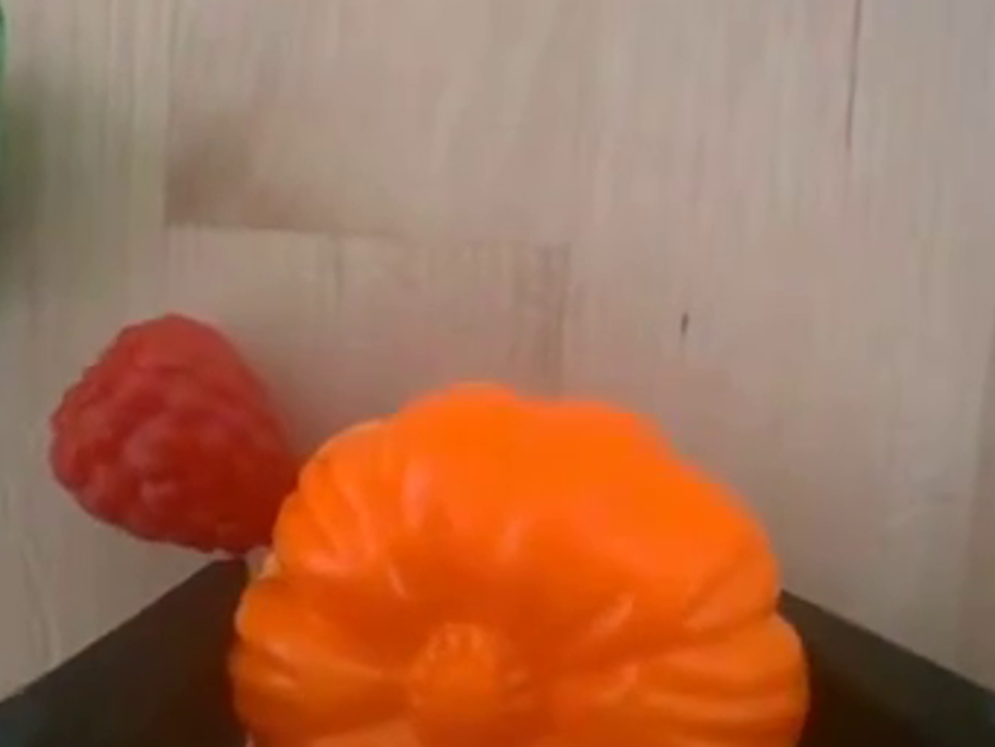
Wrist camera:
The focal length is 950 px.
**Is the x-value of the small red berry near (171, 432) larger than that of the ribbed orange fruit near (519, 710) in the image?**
no

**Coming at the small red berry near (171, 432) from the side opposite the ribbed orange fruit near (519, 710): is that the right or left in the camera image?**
left

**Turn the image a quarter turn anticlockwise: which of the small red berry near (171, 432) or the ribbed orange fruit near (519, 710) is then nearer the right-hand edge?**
the ribbed orange fruit

